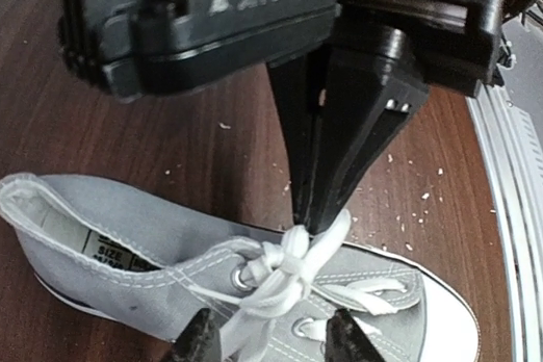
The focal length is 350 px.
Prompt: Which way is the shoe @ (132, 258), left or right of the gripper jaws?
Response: Left.

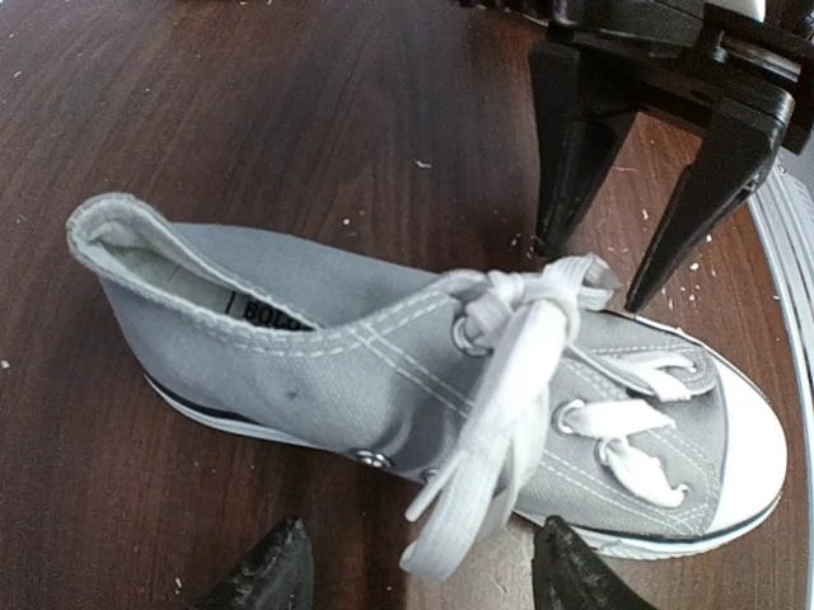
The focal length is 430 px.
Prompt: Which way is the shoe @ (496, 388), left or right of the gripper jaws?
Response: Right.

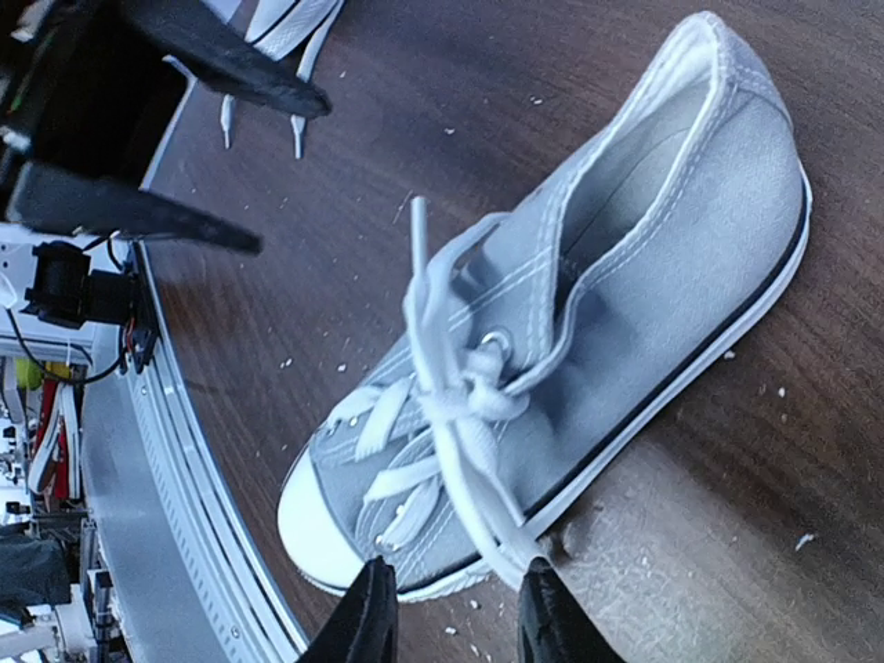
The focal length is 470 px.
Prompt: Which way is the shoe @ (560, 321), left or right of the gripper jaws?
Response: Right.

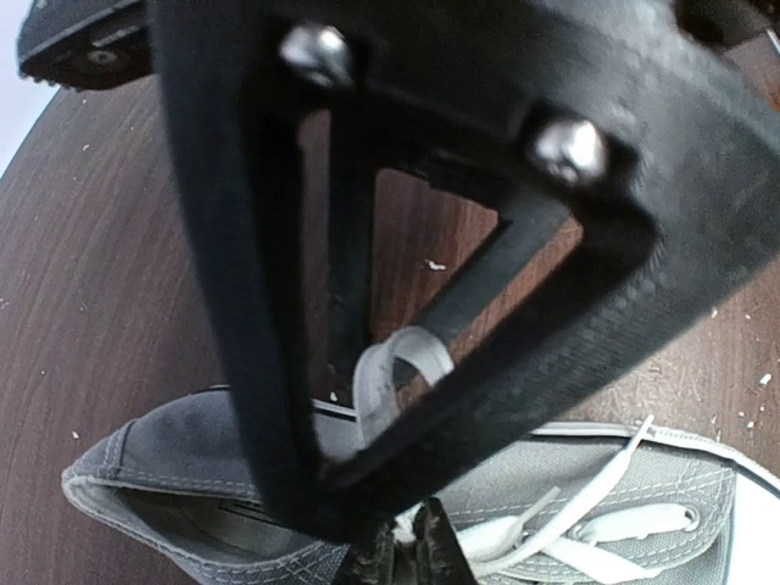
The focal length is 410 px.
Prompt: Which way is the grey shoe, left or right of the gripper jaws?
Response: Right.

